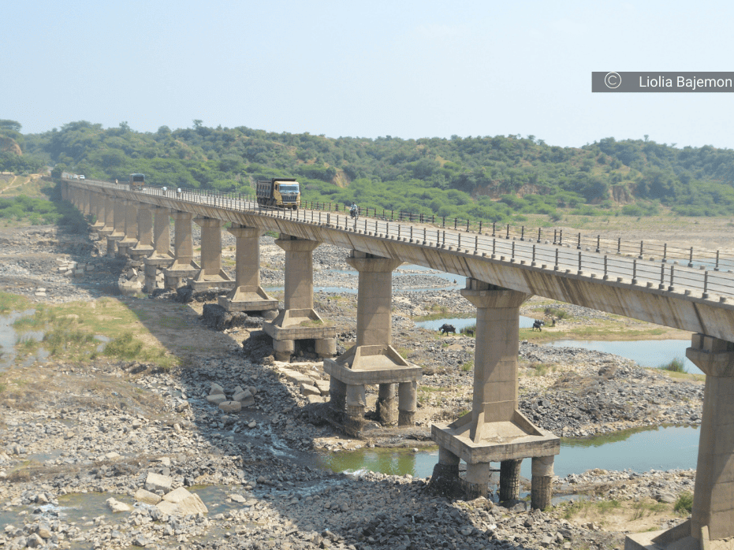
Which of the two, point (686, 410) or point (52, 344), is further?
point (52, 344)

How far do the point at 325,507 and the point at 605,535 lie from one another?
8.82 m

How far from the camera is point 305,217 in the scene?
48132 millimetres

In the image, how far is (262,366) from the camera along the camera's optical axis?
44888 millimetres

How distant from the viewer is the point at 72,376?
137 ft

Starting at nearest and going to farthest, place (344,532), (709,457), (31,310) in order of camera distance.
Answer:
(709,457), (344,532), (31,310)

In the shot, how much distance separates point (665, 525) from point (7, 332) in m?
42.8

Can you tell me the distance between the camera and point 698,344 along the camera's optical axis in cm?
2117

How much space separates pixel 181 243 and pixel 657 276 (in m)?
53.3

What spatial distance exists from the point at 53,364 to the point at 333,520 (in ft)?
80.2

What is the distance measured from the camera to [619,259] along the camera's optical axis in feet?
93.1

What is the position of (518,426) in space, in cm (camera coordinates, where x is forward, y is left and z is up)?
(2906, -539, -542)

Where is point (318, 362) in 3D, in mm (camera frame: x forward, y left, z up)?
(46266, 2760, -4987)

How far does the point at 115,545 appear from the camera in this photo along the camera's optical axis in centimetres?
2295

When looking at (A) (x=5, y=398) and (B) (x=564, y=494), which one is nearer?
(B) (x=564, y=494)

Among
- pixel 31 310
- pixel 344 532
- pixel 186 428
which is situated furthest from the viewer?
pixel 31 310

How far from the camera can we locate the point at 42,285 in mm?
75592

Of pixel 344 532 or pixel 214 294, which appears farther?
pixel 214 294

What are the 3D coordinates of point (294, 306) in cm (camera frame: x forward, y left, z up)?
(4702, 422, -182)

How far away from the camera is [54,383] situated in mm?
40011

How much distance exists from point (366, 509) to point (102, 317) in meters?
38.3

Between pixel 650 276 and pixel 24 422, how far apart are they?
25.7m

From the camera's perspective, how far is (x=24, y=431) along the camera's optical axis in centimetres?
3293
